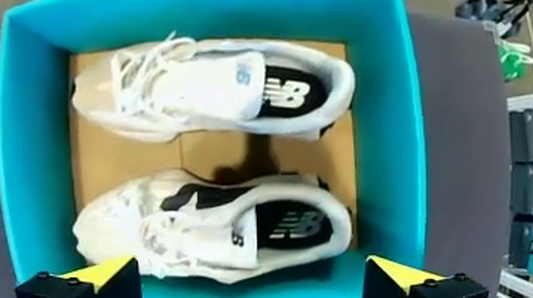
**Question:** Which of the insole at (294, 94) or the white shoe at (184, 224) does not have the other one to its left, from the camera's view?
[a] the insole
[b] the white shoe
**Answer:** [b] the white shoe

**Question:** When the white shoe is dragged toward the photo's centre, which side of it leads, left or right?
[a] left
[b] right
**Answer:** [b] right

**Question:** After a left-right flip of the image, is the shoe tongue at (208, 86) to the left or right of the insole?
[a] left
[b] right
**Answer:** [b] right

